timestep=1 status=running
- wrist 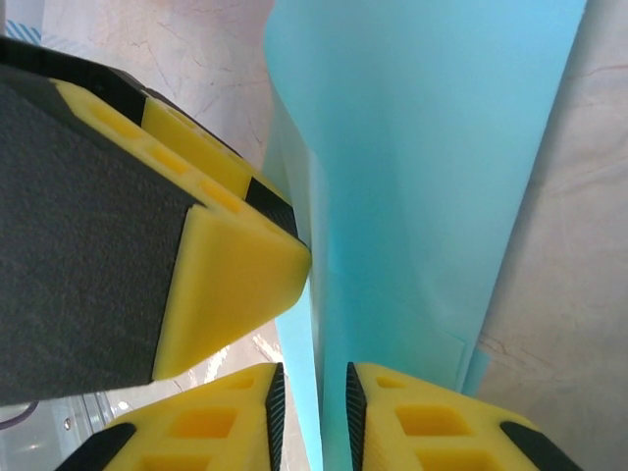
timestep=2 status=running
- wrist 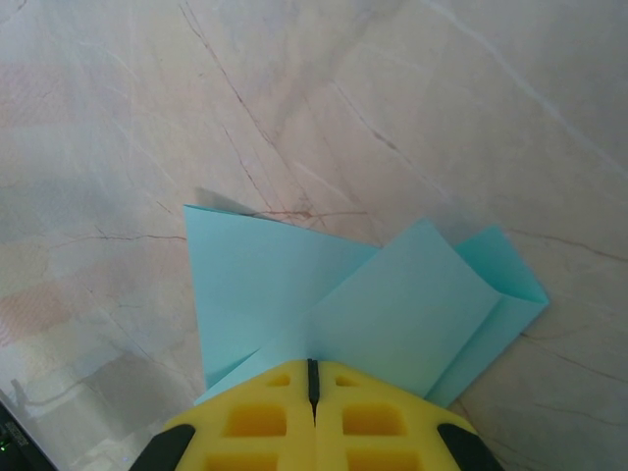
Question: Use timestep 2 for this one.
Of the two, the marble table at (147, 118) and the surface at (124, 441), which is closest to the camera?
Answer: marble table at (147, 118)

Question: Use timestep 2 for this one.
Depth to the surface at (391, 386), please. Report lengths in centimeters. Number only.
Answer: 7.5

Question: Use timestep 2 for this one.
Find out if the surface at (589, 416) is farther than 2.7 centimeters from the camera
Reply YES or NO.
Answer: YES

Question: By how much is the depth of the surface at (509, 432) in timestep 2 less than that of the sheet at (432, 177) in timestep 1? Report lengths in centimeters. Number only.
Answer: 2.8

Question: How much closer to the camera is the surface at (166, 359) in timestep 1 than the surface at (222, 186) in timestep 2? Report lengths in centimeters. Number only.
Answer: 2.4

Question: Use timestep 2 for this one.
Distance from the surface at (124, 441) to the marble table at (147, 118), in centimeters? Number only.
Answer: 18.3

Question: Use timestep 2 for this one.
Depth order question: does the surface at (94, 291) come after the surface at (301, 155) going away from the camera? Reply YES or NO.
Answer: YES

